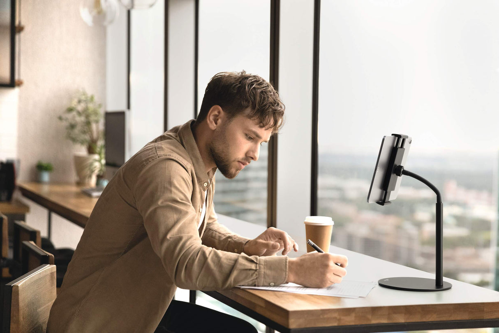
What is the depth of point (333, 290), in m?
1.339
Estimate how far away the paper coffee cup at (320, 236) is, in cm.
165.3
